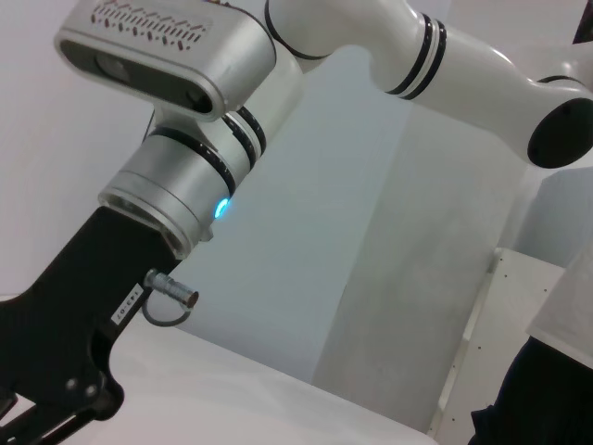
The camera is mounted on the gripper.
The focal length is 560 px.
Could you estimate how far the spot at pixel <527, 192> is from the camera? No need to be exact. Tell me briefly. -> Maybe 351 cm.
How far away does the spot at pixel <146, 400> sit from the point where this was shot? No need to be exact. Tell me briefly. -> It's roughly 58 cm from the lens.
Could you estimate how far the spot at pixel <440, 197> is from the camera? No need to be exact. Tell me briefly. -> That's 176 cm.
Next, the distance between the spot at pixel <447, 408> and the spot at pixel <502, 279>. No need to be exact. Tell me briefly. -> Around 46 cm, point to point.
